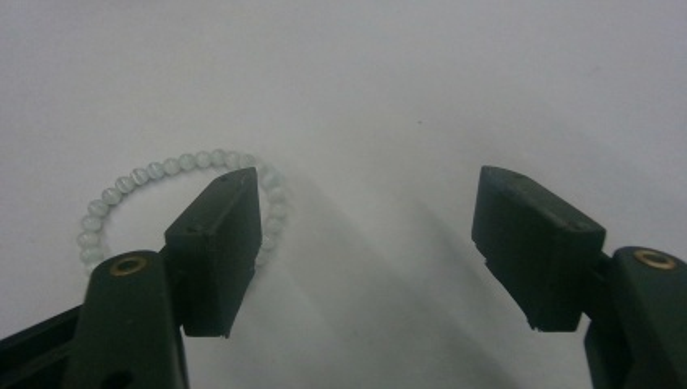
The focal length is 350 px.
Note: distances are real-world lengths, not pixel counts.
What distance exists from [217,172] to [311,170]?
3.5 cm

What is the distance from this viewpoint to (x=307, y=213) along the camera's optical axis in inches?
4.91

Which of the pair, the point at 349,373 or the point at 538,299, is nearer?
the point at 538,299

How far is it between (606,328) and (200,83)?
155 mm

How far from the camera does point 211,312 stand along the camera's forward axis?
0.07 metres

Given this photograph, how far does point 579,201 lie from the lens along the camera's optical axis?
12.7cm

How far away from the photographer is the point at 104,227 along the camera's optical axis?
0.12 m

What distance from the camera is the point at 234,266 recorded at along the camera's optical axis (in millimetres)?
78

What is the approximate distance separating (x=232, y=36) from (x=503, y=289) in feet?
0.50

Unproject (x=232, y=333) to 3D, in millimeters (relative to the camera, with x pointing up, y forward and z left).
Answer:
(-43, 108, 34)

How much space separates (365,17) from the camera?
166 mm

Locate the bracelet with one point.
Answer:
(136, 174)

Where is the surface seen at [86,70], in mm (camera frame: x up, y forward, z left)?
(54, 151, 111)

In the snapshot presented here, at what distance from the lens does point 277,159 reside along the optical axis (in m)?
0.13

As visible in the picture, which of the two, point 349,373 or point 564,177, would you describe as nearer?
point 349,373

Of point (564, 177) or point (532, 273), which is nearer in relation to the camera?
point (532, 273)

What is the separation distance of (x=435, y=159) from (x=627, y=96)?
90 millimetres

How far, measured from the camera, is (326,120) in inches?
5.55
